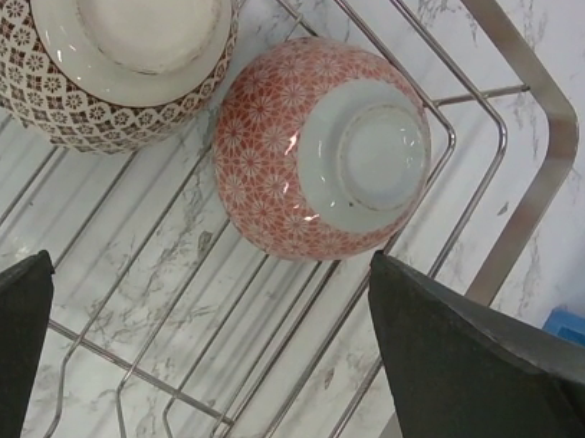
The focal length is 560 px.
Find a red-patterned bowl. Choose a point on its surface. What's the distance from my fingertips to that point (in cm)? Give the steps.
Where the fingertips would meet: at (208, 271), depth: about 14.9 cm
Red-patterned bowl: at (322, 147), depth: about 24.1 cm
Ahead = object depth - fingertip depth = 24.1 - 14.9 = 9.2 cm
Right of the fingertips: about 4.8 cm
Down from the fingertips: about -4.0 cm
Total distance = sqrt(ahead^2 + right^2 + down^2) = sqrt(9.2^2 + 4.8^2 + (-4.0)^2) = 11.1 cm
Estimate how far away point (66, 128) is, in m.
0.219
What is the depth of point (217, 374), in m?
0.325
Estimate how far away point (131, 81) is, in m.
0.197
